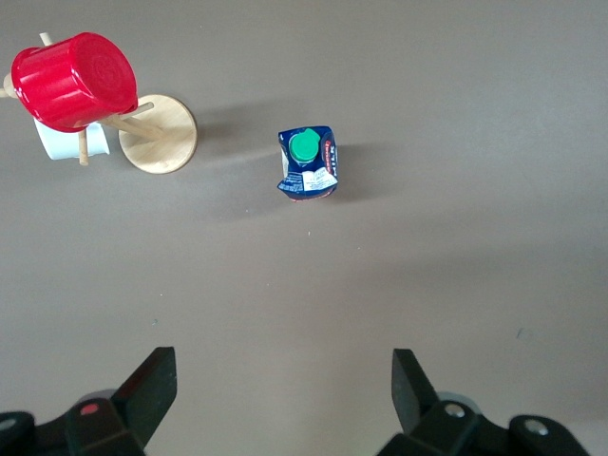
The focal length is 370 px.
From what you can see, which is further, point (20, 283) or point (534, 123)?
point (20, 283)

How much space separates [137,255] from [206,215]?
5.31 inches

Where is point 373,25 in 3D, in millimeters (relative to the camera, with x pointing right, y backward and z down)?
(103, -563, -319)

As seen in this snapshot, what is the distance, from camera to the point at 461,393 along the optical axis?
0.614 meters

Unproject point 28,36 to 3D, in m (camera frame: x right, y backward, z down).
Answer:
(-0.436, -0.574, -0.307)

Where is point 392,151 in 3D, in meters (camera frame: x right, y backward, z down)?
(0.136, -0.582, -0.127)

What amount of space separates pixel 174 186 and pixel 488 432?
57.4 cm

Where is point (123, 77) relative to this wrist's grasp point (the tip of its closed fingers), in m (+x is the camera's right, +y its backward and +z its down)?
(-0.150, -0.155, -0.198)

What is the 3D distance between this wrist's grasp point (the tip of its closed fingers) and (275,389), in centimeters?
50.3

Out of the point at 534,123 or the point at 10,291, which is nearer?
the point at 534,123

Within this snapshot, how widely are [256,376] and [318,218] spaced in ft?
0.940

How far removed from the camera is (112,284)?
2.007 ft

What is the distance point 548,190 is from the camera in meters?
0.581

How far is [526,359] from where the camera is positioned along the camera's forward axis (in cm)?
60.7

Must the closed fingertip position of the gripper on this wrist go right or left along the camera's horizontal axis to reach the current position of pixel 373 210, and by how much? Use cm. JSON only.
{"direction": "right", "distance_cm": 11.7}

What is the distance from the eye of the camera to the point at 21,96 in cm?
29.1

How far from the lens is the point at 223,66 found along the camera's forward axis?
573 mm

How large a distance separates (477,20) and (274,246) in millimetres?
471

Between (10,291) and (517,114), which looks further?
(10,291)

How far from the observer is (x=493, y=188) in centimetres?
58.4

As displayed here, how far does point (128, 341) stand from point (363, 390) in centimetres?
40.6

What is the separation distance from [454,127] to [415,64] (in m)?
0.116

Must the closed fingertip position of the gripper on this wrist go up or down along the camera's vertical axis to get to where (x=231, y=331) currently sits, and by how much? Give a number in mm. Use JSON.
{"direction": "down", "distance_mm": 103}

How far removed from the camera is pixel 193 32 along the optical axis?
0.569 m

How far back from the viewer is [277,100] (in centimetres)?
57.7
